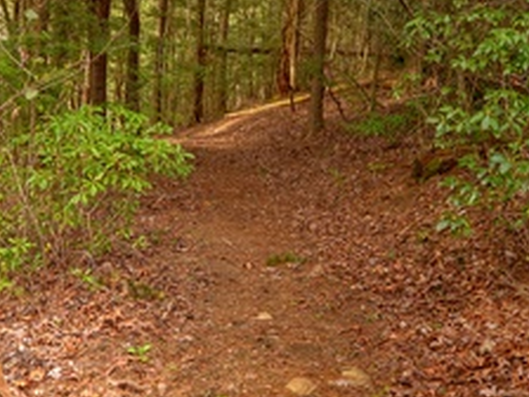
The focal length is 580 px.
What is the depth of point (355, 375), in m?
4.898
